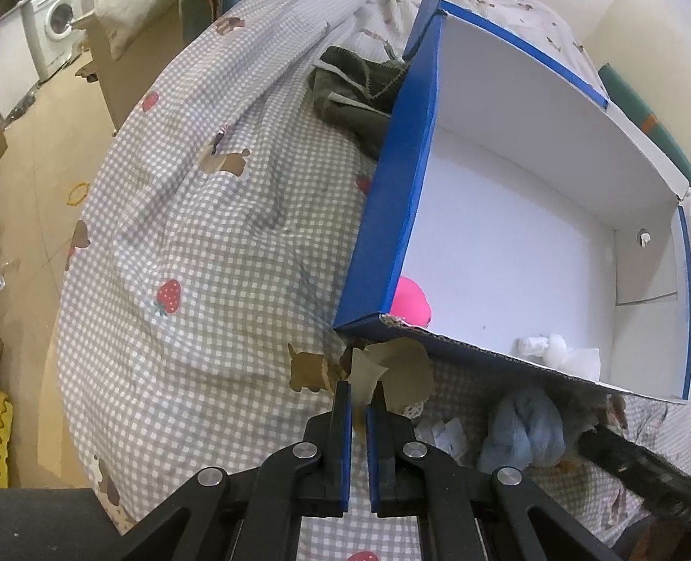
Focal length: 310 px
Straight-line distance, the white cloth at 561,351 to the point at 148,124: 43.7 centimetres.
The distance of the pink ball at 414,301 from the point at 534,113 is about 21.0 centimetres.
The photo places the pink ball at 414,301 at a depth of 19.5 centimetres.
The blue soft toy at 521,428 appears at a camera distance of 16.2 centimetres.
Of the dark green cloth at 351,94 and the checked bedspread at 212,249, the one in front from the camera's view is the checked bedspread.
